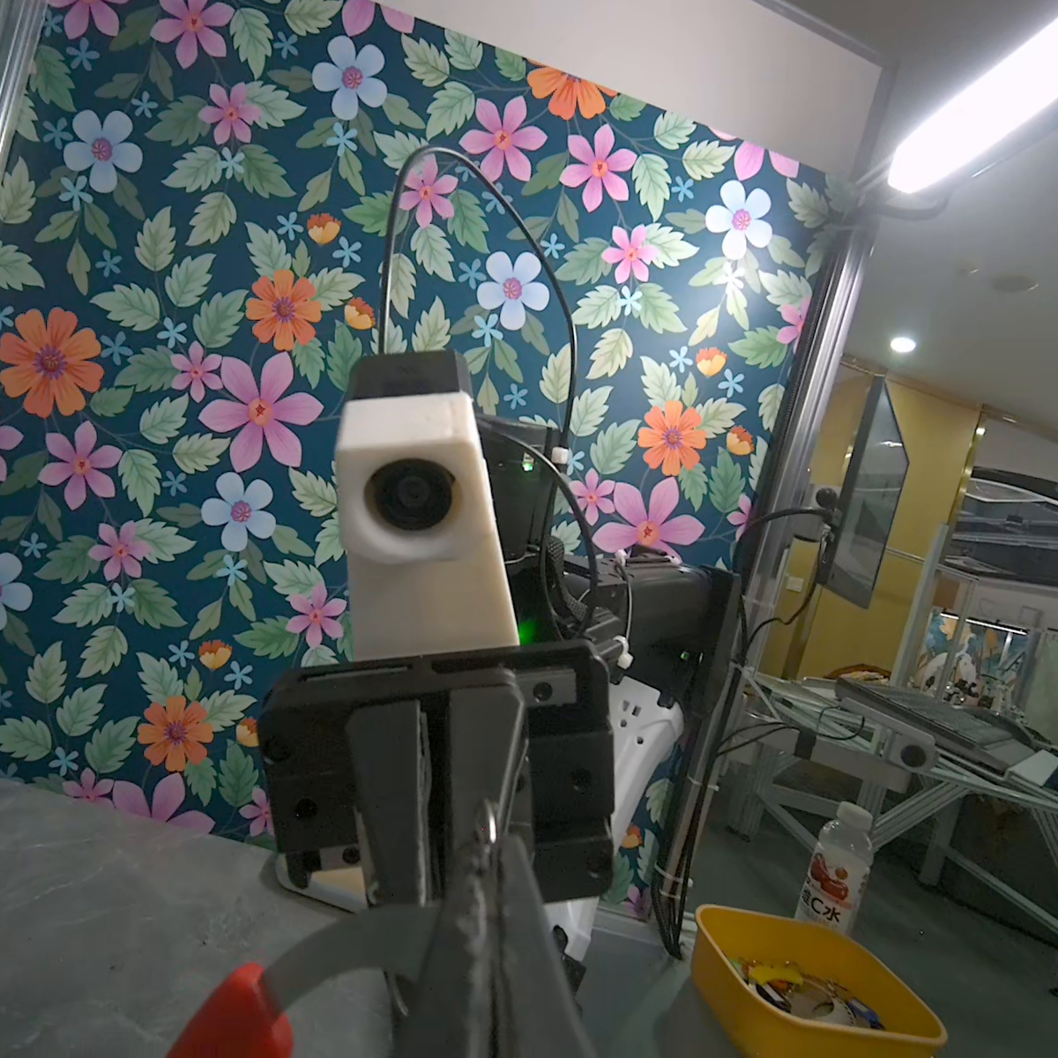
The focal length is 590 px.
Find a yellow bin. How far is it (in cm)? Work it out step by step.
Location: (762, 938)
Edge pixels: (693, 978), (917, 996)
Apparent size = √((917 - 693)² + (996 - 978)²) = 225 px
Real size ≈ 25.8 cm
Distance = focal length · real size / apparent size = 590 · 25.8 / 225 = 67.7 cm
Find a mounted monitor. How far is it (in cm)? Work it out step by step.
Location: (868, 482)
Edge pixels: (840, 595), (893, 410)
Apparent size = √((893 - 840)² + (595 - 410)²) = 192 px
Real size ≈ 20.3 cm
Distance = focal length · real size / apparent size = 590 · 20.3 / 192 = 62.4 cm
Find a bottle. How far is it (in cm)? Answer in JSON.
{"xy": [838, 872], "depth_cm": 77.7}
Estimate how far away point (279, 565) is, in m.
0.731
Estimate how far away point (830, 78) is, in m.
0.806
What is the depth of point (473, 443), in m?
0.137
